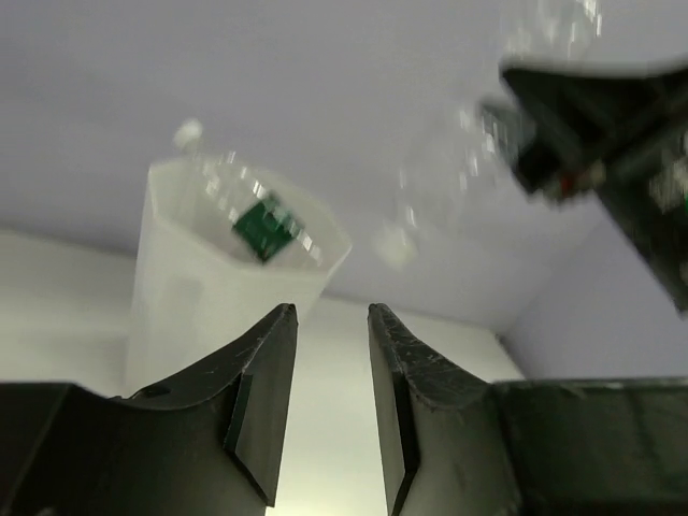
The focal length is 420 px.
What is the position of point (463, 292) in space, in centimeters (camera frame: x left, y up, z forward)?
(-28.0, -6.9, 100.9)

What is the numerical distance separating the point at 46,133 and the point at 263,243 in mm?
400

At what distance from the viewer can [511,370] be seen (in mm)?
992

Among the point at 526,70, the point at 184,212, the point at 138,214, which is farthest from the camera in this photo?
the point at 138,214

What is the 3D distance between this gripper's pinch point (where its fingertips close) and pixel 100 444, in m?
0.112

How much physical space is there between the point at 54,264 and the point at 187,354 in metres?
0.370

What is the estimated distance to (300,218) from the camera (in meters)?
0.531

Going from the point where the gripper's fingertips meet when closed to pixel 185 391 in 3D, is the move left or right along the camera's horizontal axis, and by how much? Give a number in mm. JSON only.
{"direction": "left", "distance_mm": 22}

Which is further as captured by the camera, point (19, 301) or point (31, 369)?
point (19, 301)

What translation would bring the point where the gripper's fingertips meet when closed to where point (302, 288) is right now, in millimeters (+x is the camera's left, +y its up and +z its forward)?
(35, -6, 236)

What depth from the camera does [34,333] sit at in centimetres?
52.7

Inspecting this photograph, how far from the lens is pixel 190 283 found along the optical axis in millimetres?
364

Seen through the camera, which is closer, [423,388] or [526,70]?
[423,388]

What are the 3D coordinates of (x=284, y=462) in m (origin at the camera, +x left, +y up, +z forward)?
(0.081, -0.257, 0.541)

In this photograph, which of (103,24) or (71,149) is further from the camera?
(71,149)

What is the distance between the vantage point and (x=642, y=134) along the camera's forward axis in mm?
241

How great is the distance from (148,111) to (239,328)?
0.401m

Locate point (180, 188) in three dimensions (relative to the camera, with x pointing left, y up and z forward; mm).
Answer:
(183, 83, 459)

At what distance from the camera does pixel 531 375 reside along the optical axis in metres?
1.031

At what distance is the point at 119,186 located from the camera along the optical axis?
0.662m

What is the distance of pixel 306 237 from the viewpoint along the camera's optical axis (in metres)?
0.523

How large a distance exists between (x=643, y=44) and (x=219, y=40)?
69.2 centimetres

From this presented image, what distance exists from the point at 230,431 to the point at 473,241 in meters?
0.897

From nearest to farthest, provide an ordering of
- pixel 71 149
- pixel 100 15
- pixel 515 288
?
pixel 100 15, pixel 71 149, pixel 515 288

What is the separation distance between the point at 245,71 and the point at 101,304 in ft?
1.314

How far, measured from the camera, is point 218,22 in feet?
1.841

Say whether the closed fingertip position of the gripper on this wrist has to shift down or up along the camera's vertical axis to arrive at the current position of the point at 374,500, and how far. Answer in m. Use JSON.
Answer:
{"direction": "down", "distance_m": 0.298}
